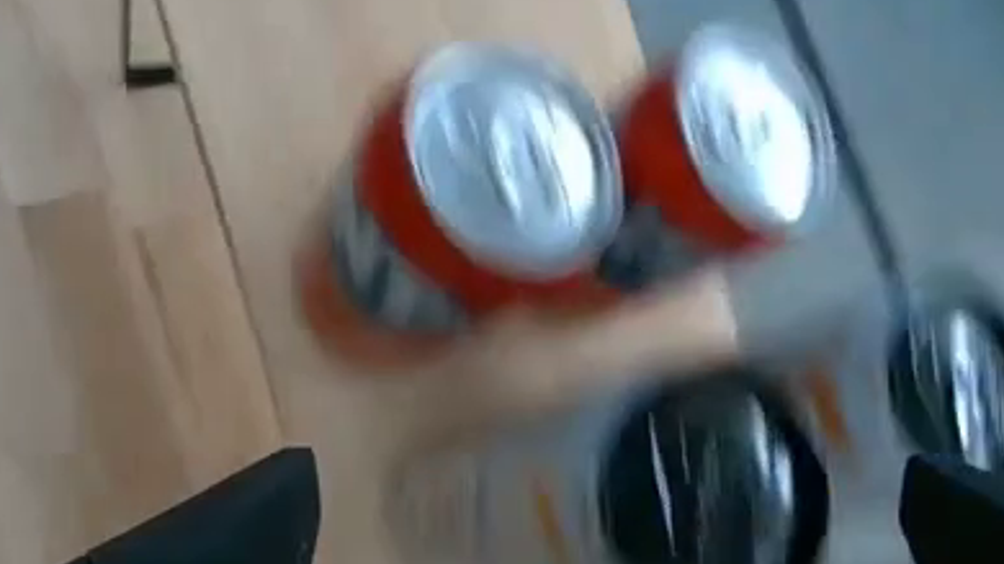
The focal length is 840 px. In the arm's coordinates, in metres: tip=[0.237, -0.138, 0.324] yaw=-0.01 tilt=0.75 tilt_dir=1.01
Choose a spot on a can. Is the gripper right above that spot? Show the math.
Can: at (729, 150)
Where the gripper would land: (268, 543)
Offset right in the image ~ 0.075 m
Offset up in the image ~ 0.099 m
Image right, in the arm's axes = (cos(yaw), sin(yaw)) = (cos(-0.01), sin(-0.01)) = (1.000, -0.010)
Image up, in the arm's axes = (-sin(yaw), cos(yaw)) = (0.010, 1.000)
Move = offset right * image right + offset up * image up = 0.075 * (1.000, -0.010) + 0.099 * (0.010, 1.000) = (0.076, 0.098) m
Target = tip + move = (0.237, -0.138) + (0.076, 0.098) = (0.313, -0.040) m
Distance to move = sqrt(0.076**2 + 0.098**2) = 0.124 m
Lined up (within 0.02 m)? 0.124 >= 0.02, so no
